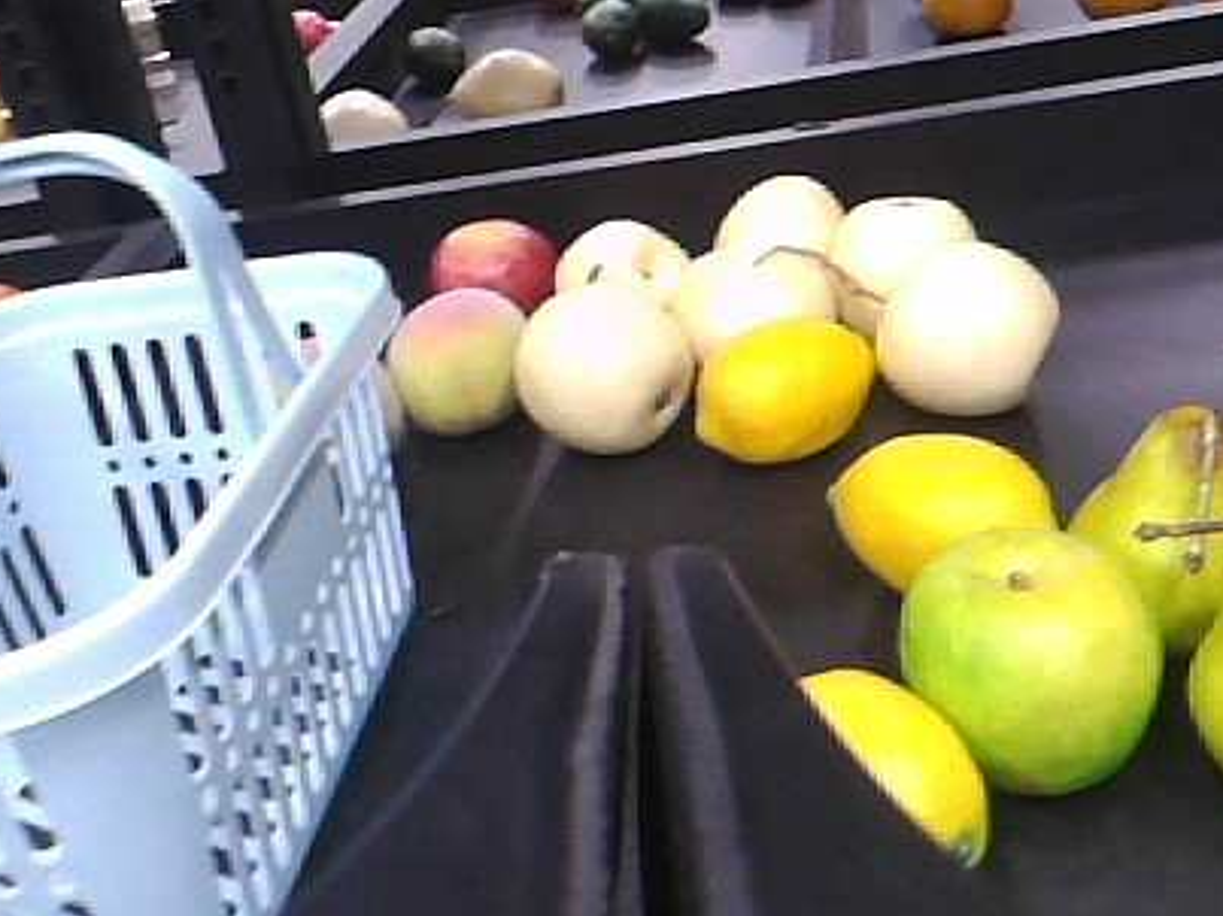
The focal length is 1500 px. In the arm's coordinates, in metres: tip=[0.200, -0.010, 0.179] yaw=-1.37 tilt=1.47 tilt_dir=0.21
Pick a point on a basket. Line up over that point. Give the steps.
Basket: at (1, 723)
Going straight down, the gripper lands: below the picture
Gap right in the picture: about -0.169 m
Gap up in the picture: about 0.187 m
Picture right, in the arm's axes = (cos(yaw), sin(yaw)) = (cos(-1.37), sin(-1.37)) = (0.199, -0.980)
Picture up, in the arm's axes = (-sin(yaw), cos(yaw)) = (0.980, 0.199)
Move = gap right * picture right + gap up * picture up = -0.169 * (0.199, -0.980) + 0.187 * (0.980, 0.199) = (0.150, 0.203) m
Target = tip + move = (0.200, -0.010) + (0.150, 0.203) = (0.350, 0.193) m
Length of the move = sqrt(0.150^2 + 0.203^2) = 0.252 m
Lined up to begin with (within 0.02 m)? 0.252 >= 0.02, so no
